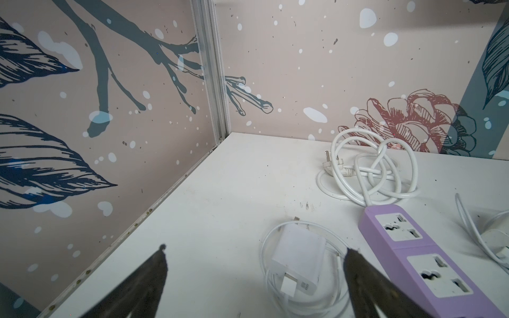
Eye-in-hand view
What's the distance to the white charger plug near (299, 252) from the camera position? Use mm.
about 191 mm

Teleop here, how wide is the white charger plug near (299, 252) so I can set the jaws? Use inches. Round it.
about 2 in

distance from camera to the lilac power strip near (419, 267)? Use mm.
about 173 mm

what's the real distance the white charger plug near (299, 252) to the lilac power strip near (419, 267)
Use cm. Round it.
about 11 cm

